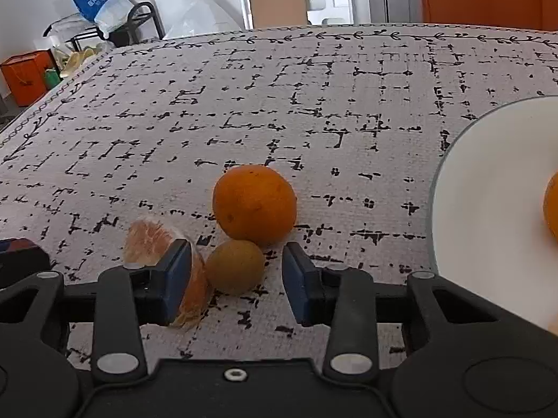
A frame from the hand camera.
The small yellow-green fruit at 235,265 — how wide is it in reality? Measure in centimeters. Approx. 3 centimeters
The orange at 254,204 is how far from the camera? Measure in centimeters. Approx. 19 centimeters
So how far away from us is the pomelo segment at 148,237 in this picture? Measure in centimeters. Approx. 20 centimeters
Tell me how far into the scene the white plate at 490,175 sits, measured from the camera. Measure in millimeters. Approx. 169 millimeters
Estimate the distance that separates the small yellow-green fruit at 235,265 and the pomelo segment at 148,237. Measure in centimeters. Approx. 5 centimeters
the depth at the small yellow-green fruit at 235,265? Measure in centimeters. Approx. 18 centimeters
